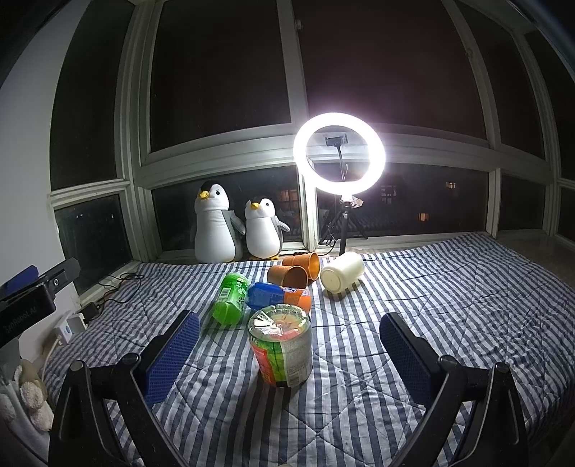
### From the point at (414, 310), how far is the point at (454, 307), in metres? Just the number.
0.101

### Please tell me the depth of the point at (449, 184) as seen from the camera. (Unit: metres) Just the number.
0.742

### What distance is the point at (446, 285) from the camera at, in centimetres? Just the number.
45.8

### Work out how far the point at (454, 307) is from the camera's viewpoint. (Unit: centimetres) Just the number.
37.5

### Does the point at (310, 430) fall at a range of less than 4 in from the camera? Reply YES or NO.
NO

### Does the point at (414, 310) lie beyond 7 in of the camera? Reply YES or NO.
YES

